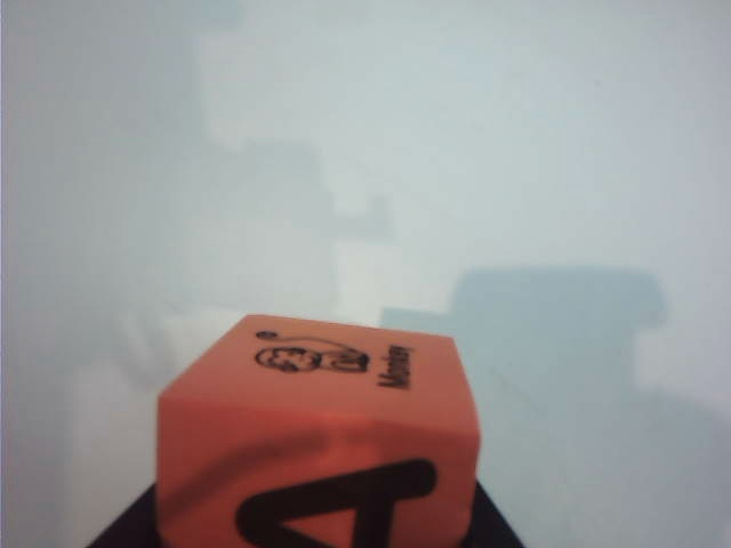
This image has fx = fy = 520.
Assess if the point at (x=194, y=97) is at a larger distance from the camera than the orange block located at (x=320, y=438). Yes.
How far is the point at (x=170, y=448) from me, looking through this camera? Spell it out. Seventy-eight millimetres.
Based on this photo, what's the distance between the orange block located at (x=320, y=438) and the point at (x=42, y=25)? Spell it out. Two hundred fifty-one millimetres.
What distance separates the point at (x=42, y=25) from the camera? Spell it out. Two hundred thirty-four millimetres.
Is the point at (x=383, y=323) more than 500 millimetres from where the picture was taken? No.
